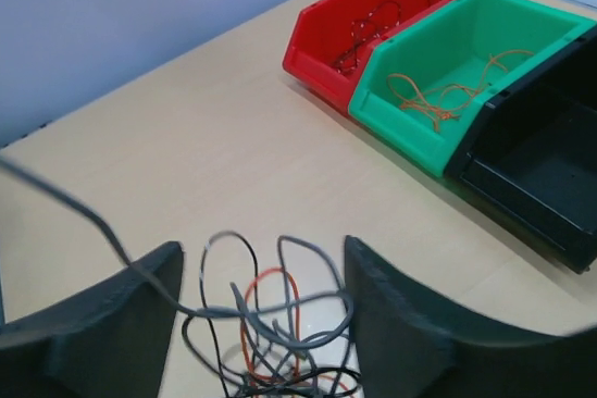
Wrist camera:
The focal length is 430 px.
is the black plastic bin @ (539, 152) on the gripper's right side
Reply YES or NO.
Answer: YES
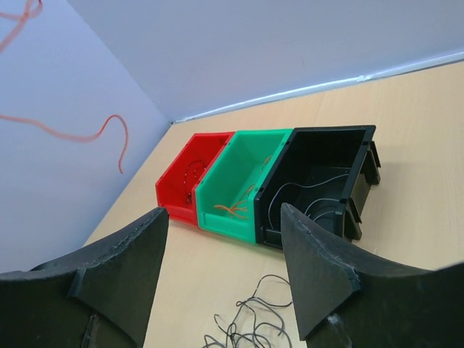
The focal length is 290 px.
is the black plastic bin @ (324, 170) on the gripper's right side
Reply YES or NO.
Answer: YES
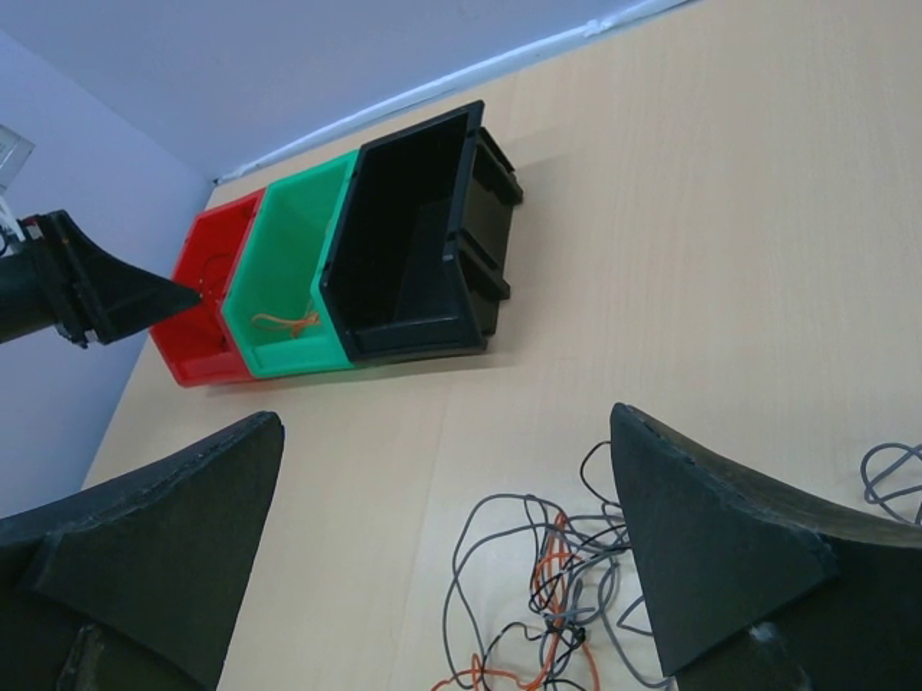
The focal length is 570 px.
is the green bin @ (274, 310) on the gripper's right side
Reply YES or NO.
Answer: NO
